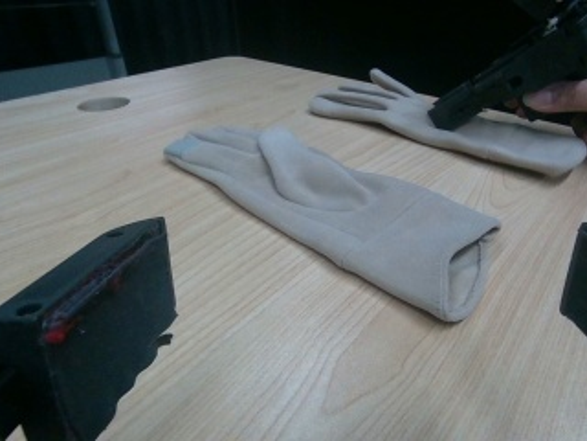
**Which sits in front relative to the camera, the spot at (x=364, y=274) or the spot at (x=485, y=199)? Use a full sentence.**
In this photo, of the spot at (x=364, y=274) and the spot at (x=485, y=199), the one closer to the camera is the spot at (x=364, y=274).

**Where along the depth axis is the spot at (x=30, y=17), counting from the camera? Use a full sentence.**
The spot at (x=30, y=17) has a depth from the camera of 1410 millimetres.

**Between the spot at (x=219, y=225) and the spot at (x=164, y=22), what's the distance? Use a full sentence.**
The actual distance between the spot at (x=219, y=225) and the spot at (x=164, y=22) is close to 1453 millimetres.

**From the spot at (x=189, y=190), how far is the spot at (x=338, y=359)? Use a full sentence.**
The distance from the spot at (x=189, y=190) to the spot at (x=338, y=359) is 165 millimetres.

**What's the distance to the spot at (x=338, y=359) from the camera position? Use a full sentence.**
The camera is separated from the spot at (x=338, y=359) by 155 millimetres.

